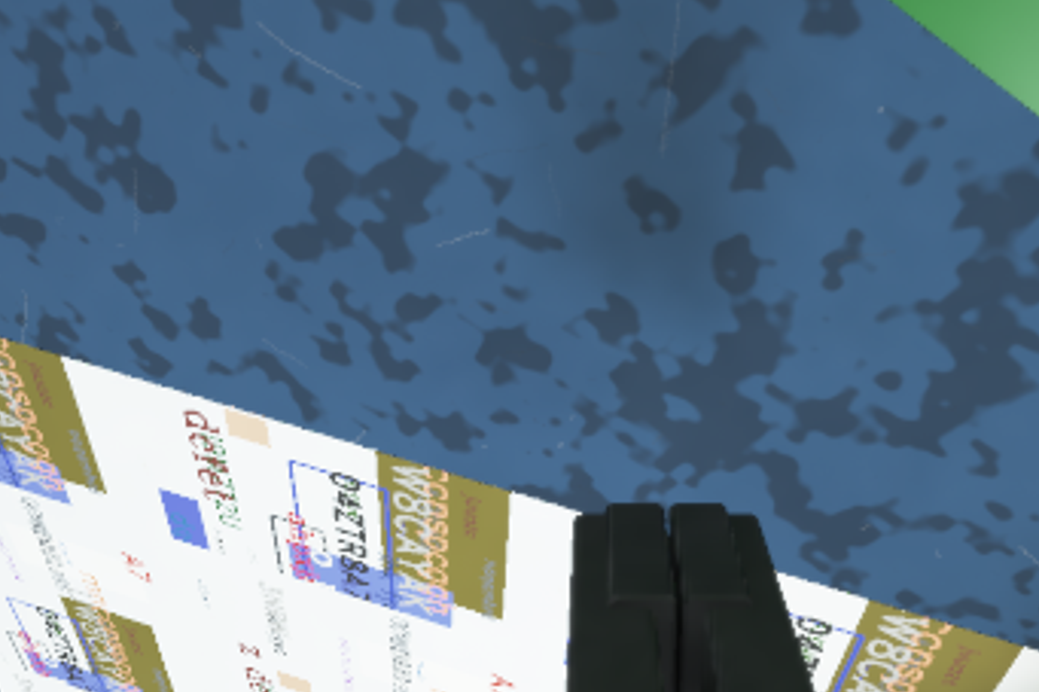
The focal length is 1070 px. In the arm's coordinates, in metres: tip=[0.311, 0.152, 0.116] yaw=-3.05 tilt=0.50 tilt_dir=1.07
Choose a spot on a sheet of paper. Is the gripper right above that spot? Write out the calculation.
Sheet of paper: pixel (358, 623)
Where the gripper would land: (726, 387)
Error right in the picture ~ -0.085 m
Error up in the picture ~ -0.102 m
Picture right, in the arm's axes = (cos(yaw), sin(yaw)) = (cos(-3.05), sin(-3.05)) = (-0.996, -0.091)
Picture up, in the arm's axes = (-sin(yaw), cos(yaw)) = (0.091, -0.996)
Move = error right * picture right + error up * picture up = -0.085 * (-0.996, -0.091) + (-0.102) * (0.091, -0.996) = (0.075, 0.109) m
Goal = tip + move = (0.311, 0.152) + (0.075, 0.109) = (0.386, 0.261) m
Length of the move = sqrt(0.075**2 + 0.109**2) = 0.132 m
Lined up (within 0.02 m)? 0.132 >= 0.02, so no
